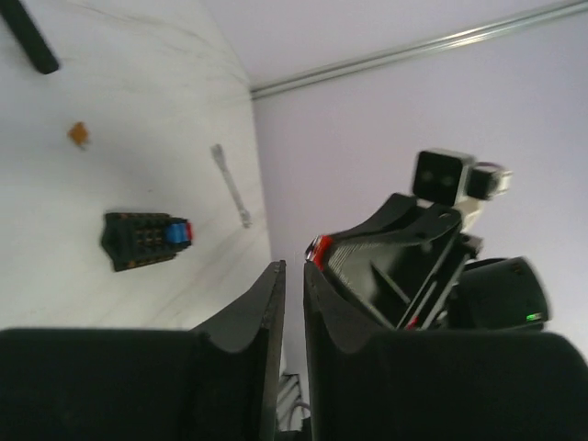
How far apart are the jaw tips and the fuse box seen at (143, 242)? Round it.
Distance is 8 in.
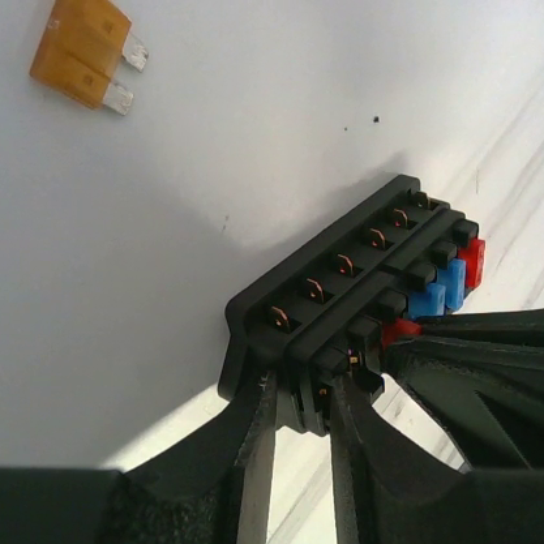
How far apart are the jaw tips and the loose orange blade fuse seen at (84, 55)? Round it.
Distance is 4 in.
